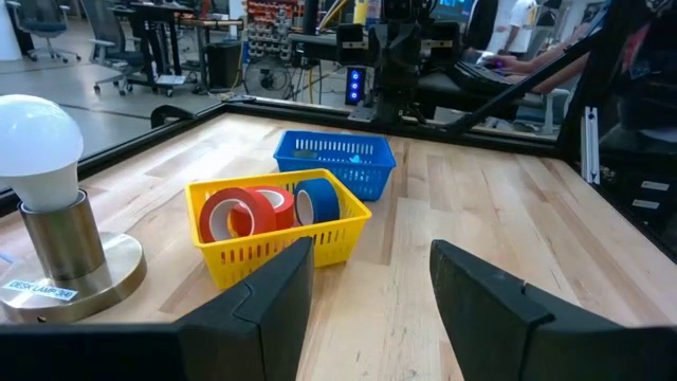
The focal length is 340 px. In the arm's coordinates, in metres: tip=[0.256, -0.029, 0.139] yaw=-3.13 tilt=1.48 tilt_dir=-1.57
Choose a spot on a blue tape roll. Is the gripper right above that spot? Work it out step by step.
Blue tape roll: pixel (315, 199)
Where the gripper would land: below the picture
Gap right in the picture ≈ -0.024 m
Gap up in the picture ≈ 0.209 m
Picture right, in the arm's axes = (cos(yaw), sin(yaw)) = (cos(-3.13), sin(-3.13)) = (-1.000, -0.012)
Picture up, in the arm's axes = (-sin(yaw), cos(yaw)) = (0.012, -1.000)
Move = gap right × picture right + gap up × picture up = -0.024 × (-1.000, -0.012) + 0.209 × (0.012, -1.000) = (0.027, -0.209) m
Goal = tip + move = (0.256, -0.029) + (0.027, -0.209) = (0.283, -0.238) m
Length of the move = √(0.027² + (-0.209)²) = 0.211 m
Lined up (within 0.02 m)? 0.211 ≥ 0.02, so no
